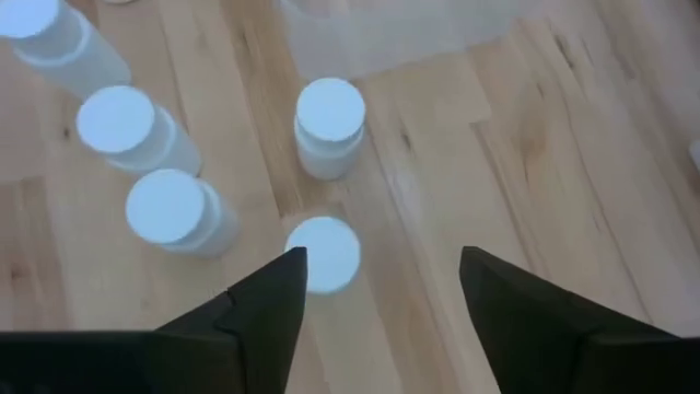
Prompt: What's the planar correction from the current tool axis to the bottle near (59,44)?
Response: 6.5 in left and 2.7 in up

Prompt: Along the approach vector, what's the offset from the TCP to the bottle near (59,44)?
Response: 4.3 in

